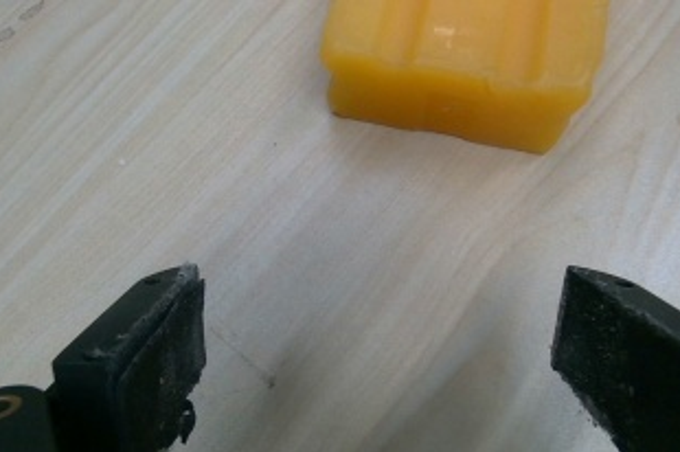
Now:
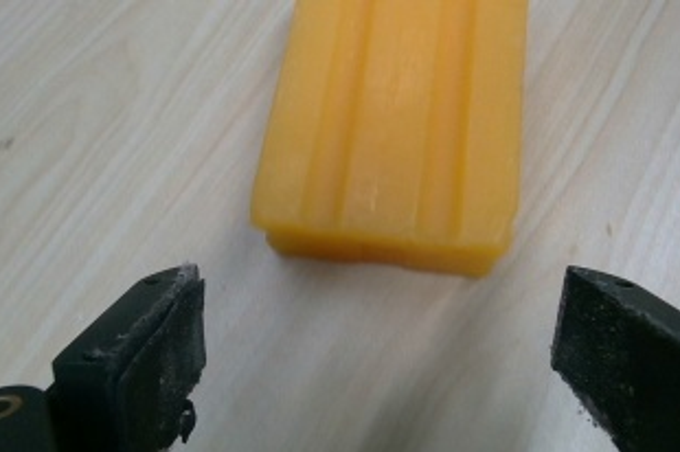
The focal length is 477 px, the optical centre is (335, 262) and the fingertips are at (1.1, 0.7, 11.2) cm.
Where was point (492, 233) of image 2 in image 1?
[575, 78]
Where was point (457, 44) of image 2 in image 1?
out of view
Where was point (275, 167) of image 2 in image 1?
[350, 4]
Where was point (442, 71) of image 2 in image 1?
out of view
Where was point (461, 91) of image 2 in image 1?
out of view
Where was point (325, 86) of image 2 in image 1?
out of view
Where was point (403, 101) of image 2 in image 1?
out of view
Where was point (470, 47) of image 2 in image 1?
out of view
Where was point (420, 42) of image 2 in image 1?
out of view
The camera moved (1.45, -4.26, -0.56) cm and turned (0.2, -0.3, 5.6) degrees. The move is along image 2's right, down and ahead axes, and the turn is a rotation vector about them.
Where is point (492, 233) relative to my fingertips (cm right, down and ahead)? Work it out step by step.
Match in image 1: (575, 78)
Lens distortion: small
With the camera's turn undone = (575, 78) rotated by (-0.2, 0.3, -5.6) degrees = (559, 57)
Shift in y = 57 - 233 = -176 px
Pixels from centre = 57 - 262 = -205 px
Depth = (focal length * move down - pixels from centre * move ahead) / shift = (477 * (-4.26) - (-205) * (-0.56)) / (-176) = (-2032.02 - 114.8) / (-176) = -2146.82 / (-176) = 12.2 cm
Right of the camera = (x - centre x) * depth / focal length = (492 - 335) * 12.2 / 477 = 4.0 cm
Down from the camera = (y - centre y) * depth / focal length = (233 - 262) * 12.2 / 477 = -0.7 cm
Offset = (right, down, depth) - fingertips = (4.0, -0.7, 12.2) - (1.1, 0.7, 11.2) = (2.9, -1.4, 1.0) cm
Between the fingers? maybe
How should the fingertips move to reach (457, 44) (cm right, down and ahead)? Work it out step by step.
Match in image 1: out of view, so can't triangulate
Depth: about 13.7 cm
Right of the camera = (x - centre x) * depth / focal length = (457 - 335) * 13.7 / 477 = 3.5 cm
Down from the camera = (y - centre y) * depth / focal length = (44 - 262) * 13.7 / 477 = -6.3 cm
Offset = (right, down, depth) - fingertips = (3.5, -6.3, 13.7) - (1.1, 0.7, 11.2) = (2.4, -7.0, 2.5) cm
Between the fingers? no
